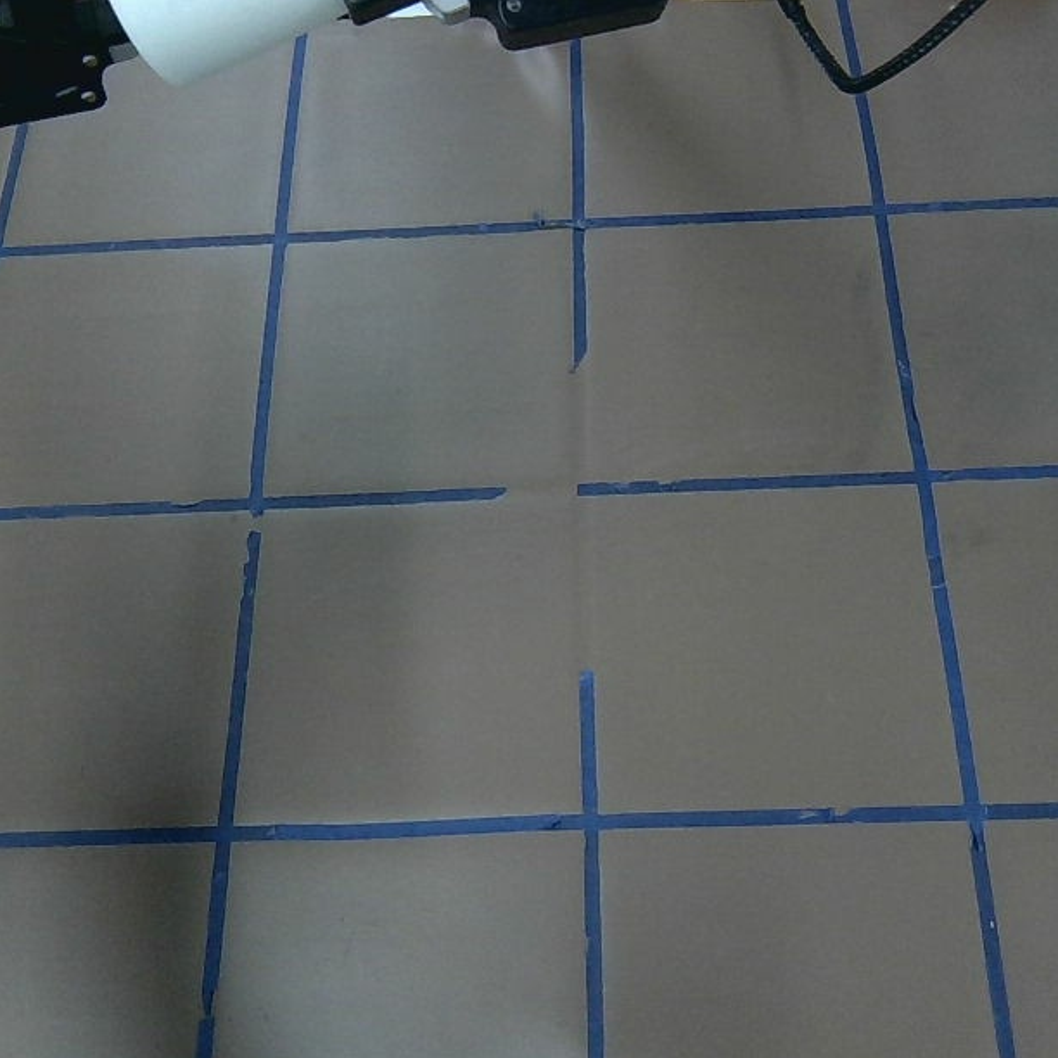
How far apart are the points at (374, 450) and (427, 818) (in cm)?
27.8
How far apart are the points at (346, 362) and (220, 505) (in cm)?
14.8
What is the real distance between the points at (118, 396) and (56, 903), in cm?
37.9
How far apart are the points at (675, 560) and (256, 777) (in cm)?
32.3
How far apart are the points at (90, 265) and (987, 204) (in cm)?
72.9
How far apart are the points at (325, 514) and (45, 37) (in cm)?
50.7
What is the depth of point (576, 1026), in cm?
73.5
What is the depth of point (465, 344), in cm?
94.3
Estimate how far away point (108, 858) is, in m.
0.795
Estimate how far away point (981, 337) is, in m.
0.917
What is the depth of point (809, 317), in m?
0.936
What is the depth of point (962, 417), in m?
0.897
